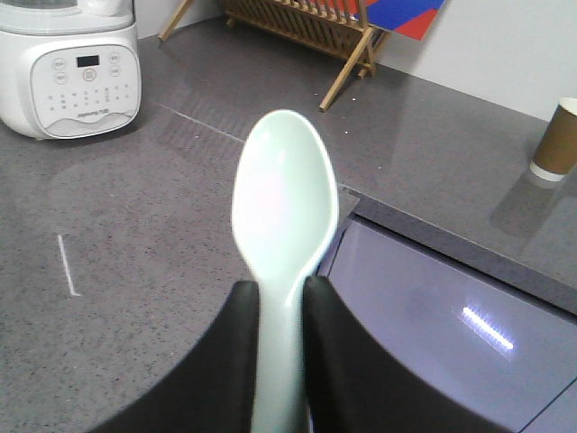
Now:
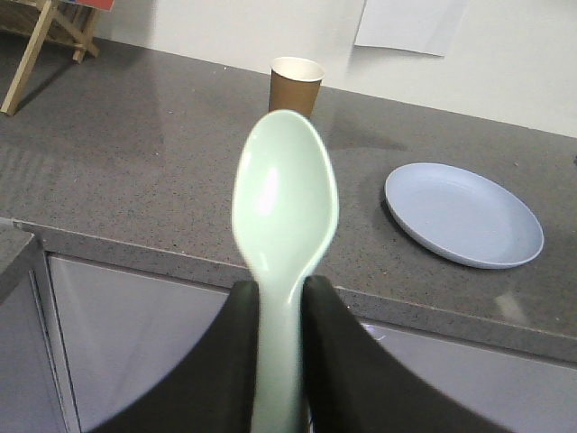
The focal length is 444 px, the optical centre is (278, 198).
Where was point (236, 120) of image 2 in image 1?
[497, 146]
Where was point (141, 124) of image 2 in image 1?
[418, 135]
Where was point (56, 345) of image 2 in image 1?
hidden
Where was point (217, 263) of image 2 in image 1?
[503, 257]
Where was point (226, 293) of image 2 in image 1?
[496, 286]
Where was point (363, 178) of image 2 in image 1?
out of view
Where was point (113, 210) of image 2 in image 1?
[412, 195]
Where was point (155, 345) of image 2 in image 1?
[405, 316]
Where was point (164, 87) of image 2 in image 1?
[430, 109]
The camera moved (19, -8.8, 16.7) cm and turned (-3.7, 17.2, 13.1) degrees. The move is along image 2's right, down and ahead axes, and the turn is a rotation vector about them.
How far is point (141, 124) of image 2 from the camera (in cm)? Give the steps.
In image 1: (418, 135)
Lens distortion: small
Without the rotation = (418, 135) rotated by (3.7, -17.2, -13.1) degrees = (262, 94)
Shift in x = 262 − 141 = 121 px
Pixels from centre = 262 − 278 = -16 px
Depth = (focal length × move right − pixels from centre × move ahead) / shift = (444 × 19 − (-16) × 16.7) / 121 = (8436 − (-267.2)) / 121 = 8703.2 / 121 = 71.9 cm
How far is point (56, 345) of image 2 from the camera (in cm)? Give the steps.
In image 1: hidden, so can't triangulate
Depth ≈ 66.8 cm
